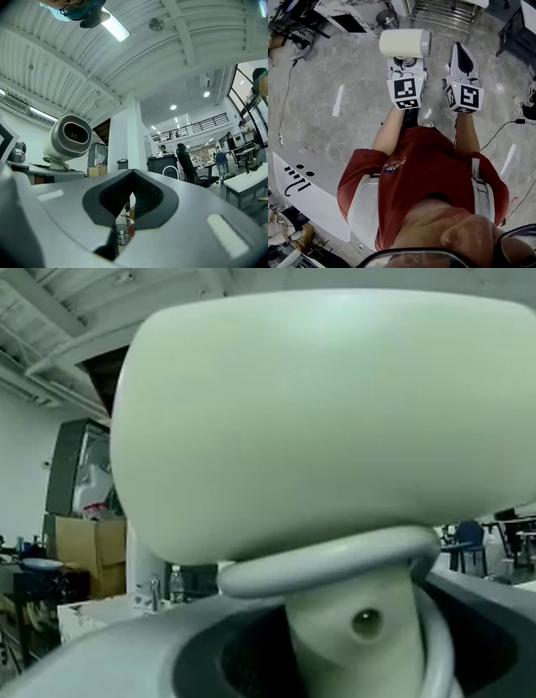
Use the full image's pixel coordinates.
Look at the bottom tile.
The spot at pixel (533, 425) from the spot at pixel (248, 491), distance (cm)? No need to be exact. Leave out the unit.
8

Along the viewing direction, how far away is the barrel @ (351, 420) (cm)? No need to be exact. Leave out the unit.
6

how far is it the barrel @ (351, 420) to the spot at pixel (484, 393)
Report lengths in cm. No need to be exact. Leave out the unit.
4

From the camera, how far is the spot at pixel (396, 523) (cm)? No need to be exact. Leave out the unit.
6

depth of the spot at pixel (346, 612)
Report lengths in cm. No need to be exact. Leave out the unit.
6

